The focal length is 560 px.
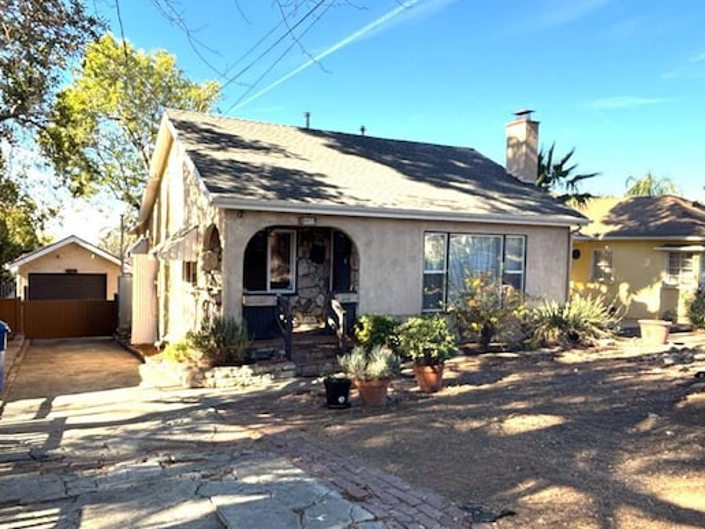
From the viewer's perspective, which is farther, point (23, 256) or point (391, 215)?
point (23, 256)

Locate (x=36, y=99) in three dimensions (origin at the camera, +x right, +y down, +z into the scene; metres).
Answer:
(-5.30, -2.77, 9.32)

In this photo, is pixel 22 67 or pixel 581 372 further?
pixel 581 372

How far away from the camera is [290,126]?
15.7 metres

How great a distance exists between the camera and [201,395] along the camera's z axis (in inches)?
368

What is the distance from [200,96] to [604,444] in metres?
24.5

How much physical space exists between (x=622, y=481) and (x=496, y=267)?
9.16 m

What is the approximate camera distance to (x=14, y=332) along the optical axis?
59.5ft

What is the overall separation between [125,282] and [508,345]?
1260cm

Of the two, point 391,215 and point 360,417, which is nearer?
point 360,417

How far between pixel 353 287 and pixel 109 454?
22.9 ft

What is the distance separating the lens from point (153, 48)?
25.2 meters

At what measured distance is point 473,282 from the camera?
40.2ft

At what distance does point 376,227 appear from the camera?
11978mm

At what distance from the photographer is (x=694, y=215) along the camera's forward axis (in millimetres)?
20417

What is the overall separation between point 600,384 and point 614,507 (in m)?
4.70

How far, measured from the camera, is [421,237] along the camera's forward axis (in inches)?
493

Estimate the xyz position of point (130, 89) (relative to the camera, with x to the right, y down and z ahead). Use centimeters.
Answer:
(-971, -765, 2445)

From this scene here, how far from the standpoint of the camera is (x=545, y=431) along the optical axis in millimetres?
6389

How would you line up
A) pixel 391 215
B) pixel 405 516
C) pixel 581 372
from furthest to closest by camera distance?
1. pixel 391 215
2. pixel 581 372
3. pixel 405 516

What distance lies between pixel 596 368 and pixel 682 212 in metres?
13.5

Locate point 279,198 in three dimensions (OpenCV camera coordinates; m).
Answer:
(-1.38, -1.24, 10.63)

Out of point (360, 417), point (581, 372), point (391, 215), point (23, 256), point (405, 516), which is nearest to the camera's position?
point (405, 516)
